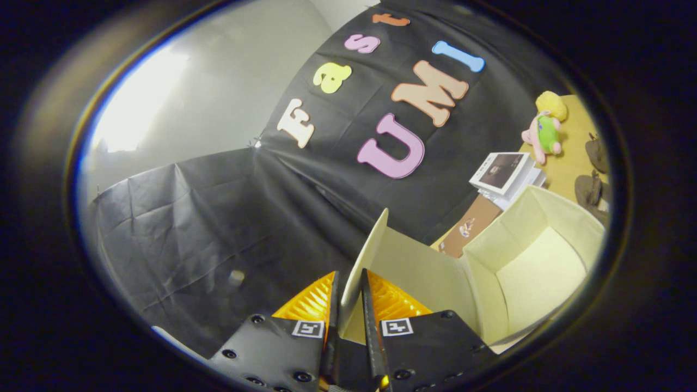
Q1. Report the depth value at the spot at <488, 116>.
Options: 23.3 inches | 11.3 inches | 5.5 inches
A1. 23.3 inches

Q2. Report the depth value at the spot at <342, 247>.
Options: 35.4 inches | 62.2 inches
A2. 35.4 inches

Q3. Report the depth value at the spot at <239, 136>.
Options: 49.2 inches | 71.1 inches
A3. 49.2 inches

